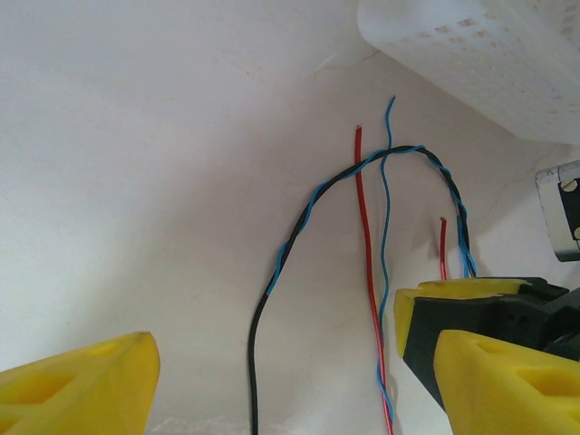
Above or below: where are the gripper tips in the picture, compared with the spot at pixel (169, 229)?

below

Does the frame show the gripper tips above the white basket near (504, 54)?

no

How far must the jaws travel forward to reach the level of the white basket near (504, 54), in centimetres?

approx. 10.8 centimetres

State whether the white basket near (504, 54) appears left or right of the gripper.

right

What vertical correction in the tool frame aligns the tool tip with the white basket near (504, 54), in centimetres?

6.9 centimetres up

